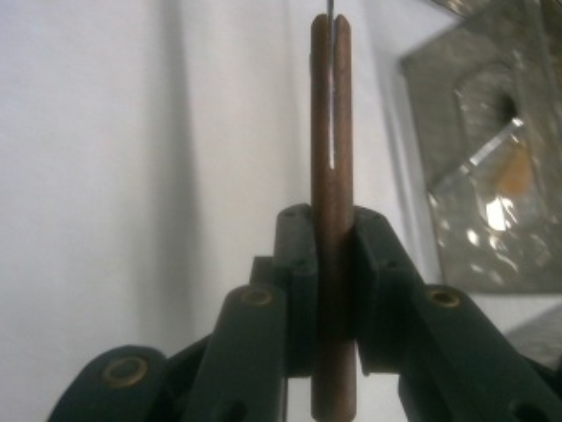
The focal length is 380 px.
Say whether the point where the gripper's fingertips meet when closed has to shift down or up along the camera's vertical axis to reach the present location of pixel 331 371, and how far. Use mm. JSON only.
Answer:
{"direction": "down", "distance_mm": 28}

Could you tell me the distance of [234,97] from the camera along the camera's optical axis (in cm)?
15.8

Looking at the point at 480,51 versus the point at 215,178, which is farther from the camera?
the point at 480,51

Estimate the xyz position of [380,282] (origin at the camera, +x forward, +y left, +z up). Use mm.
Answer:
(65, -17, -12)

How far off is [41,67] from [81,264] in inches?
2.39

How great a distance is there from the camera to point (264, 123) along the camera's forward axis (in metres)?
0.164

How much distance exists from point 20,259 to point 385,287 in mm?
98

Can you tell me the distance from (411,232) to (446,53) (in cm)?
10.2

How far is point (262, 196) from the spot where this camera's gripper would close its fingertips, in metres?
0.051

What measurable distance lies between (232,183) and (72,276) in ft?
0.208

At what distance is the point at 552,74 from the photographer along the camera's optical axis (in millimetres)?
167

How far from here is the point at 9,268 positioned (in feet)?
0.344

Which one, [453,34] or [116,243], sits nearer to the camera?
[116,243]

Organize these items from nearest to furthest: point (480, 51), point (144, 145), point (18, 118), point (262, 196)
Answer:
point (18, 118)
point (144, 145)
point (262, 196)
point (480, 51)

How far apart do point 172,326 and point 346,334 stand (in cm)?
6.9

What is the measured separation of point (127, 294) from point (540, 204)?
0.178 meters

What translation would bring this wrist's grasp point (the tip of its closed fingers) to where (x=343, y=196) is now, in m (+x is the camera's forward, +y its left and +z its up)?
(-0.025, -0.001, 0.010)

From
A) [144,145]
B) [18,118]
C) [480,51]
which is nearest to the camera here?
[18,118]

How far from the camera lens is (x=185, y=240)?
0.135 m

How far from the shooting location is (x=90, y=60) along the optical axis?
12.6 cm

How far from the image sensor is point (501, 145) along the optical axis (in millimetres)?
292

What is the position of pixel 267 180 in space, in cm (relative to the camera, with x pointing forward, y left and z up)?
(16.0, 0.5, 1.3)

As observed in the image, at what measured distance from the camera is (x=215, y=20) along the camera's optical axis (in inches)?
6.24

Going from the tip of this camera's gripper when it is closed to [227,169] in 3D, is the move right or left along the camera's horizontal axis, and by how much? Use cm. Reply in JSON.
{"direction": "left", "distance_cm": 3.4}

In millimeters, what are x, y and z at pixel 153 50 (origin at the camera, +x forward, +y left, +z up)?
(140, 46, 58)

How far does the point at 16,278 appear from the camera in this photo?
4.14 inches

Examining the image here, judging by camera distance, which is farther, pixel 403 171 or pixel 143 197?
pixel 403 171
